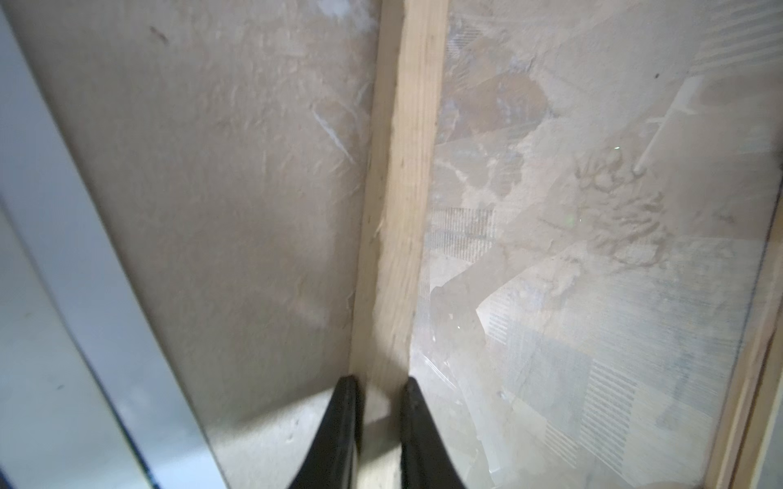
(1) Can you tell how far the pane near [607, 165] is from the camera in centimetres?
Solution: 13.4 centimetres
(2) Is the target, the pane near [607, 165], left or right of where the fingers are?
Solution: Right
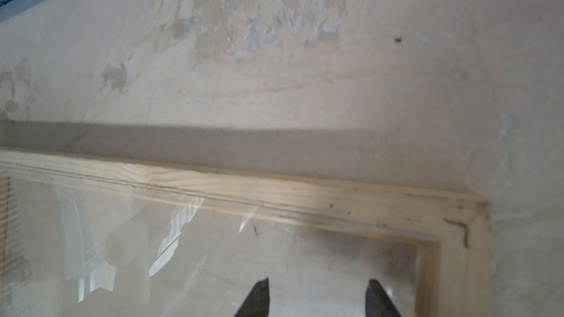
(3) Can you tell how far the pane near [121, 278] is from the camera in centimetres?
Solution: 15.6 centimetres
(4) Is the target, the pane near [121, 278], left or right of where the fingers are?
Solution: Left
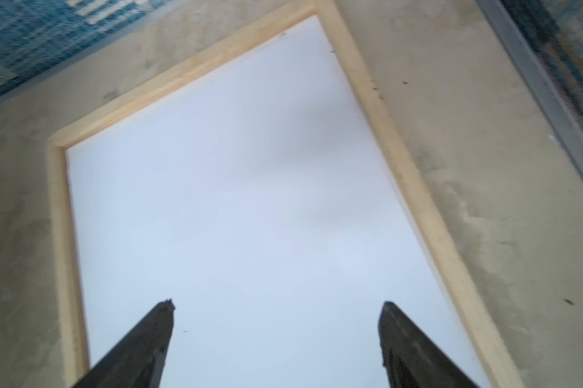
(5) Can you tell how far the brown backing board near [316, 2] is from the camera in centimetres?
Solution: 25.8 centimetres
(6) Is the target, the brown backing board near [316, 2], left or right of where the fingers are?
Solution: Right
